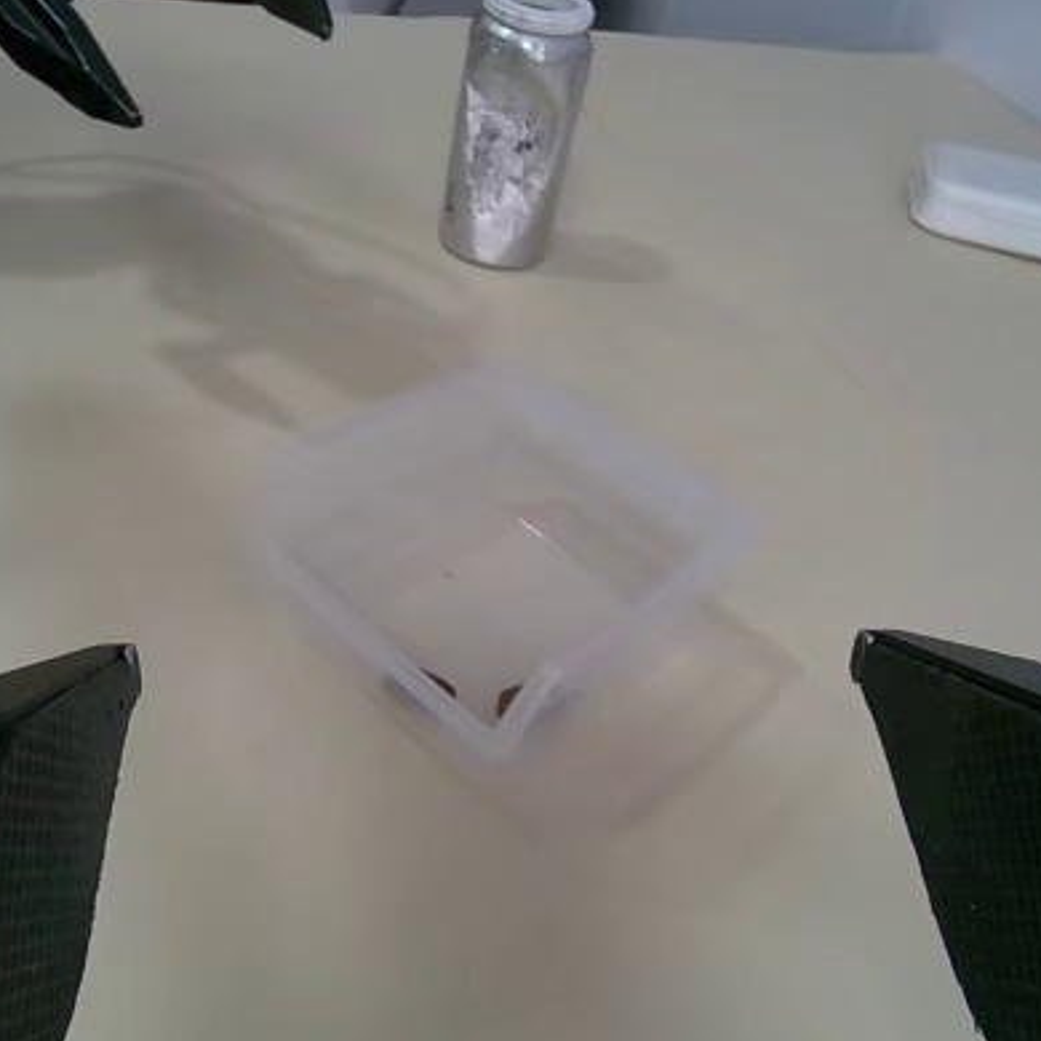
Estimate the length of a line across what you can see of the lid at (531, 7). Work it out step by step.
Physical size ~ 4.5 cm
Edges: (484, 1), (592, 15)
Size in the image = sqrt((592 - 484)**2 + (15 - 1)**2) = 109 px
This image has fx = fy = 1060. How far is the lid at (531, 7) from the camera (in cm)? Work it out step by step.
Distance from the camera = focal length * physical size / size in the image = 1060 * 4.5 / 109 = 43.8 cm
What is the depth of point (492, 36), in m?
0.426
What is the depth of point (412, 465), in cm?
37.4
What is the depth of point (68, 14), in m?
0.306
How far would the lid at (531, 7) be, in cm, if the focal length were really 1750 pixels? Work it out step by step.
Distance from the camera = focal length * physical size / size in the image = 1750 * 4.5 / 109 = 72.2 cm
